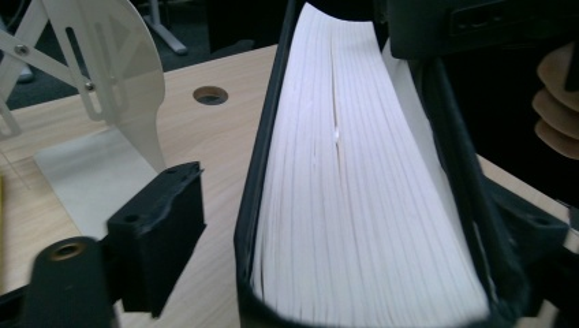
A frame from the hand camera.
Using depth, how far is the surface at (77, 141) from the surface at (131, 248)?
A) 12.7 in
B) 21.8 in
A
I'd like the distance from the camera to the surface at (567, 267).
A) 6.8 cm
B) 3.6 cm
A
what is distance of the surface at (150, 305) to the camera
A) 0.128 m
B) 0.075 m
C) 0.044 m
B
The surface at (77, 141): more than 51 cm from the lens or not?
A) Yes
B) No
B
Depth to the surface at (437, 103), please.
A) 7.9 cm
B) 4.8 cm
A
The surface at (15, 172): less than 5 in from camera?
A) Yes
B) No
B
